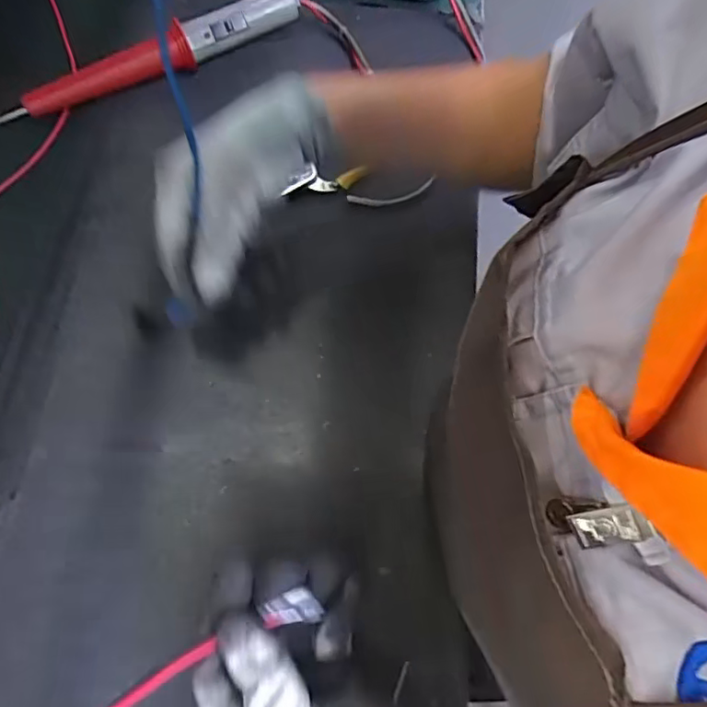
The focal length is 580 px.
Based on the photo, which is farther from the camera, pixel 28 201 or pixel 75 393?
pixel 28 201

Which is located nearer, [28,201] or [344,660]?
[344,660]

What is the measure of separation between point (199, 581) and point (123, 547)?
5.5 centimetres

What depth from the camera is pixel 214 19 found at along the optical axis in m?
0.522

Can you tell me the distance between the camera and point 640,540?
0.179m

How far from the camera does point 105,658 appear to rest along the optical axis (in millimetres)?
350

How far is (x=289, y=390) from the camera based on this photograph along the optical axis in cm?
42.1

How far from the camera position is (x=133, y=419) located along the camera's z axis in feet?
1.328

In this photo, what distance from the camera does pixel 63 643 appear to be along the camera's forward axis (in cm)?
35.3

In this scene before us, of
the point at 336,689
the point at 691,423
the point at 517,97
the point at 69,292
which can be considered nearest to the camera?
the point at 691,423

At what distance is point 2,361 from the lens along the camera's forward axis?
0.423 metres

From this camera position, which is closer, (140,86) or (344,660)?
(344,660)

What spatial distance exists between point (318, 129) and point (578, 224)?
181 millimetres

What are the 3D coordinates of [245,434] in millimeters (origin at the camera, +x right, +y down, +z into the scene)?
(-76, 56, 407)

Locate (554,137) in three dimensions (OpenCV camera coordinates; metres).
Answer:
(0.107, -0.116, 0.316)

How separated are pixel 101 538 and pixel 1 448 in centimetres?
9.6

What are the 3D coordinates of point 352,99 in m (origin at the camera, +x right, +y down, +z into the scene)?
(-0.001, -0.153, 0.352)

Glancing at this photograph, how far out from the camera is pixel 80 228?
47.5 cm

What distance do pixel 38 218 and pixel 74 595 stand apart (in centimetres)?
29.7

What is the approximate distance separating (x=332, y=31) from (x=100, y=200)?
0.954ft

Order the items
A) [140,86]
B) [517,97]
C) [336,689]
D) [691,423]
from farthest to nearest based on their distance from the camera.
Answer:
[140,86] → [517,97] → [336,689] → [691,423]

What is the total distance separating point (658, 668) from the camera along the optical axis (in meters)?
0.173

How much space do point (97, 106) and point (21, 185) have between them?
10.0 centimetres
